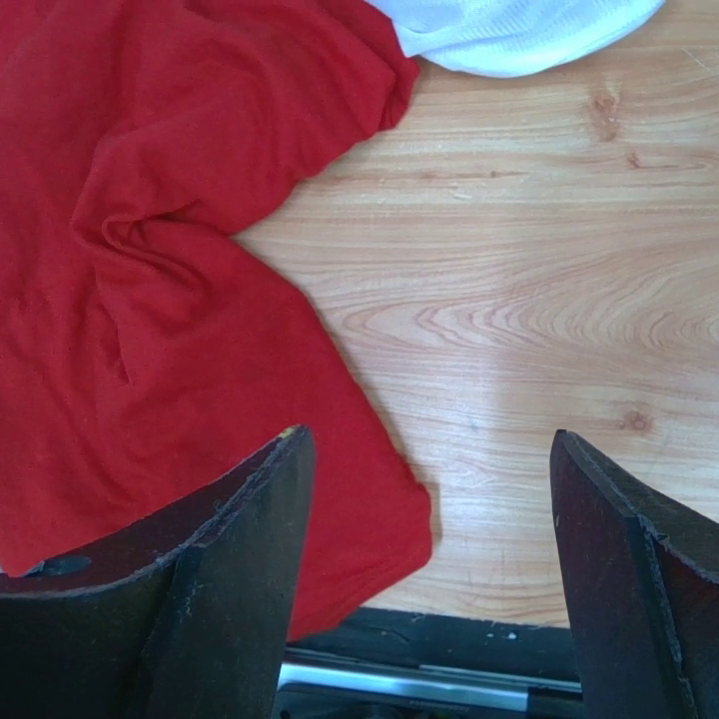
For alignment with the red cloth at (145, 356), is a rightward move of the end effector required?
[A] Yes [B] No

B

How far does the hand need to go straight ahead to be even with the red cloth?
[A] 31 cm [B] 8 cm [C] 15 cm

C

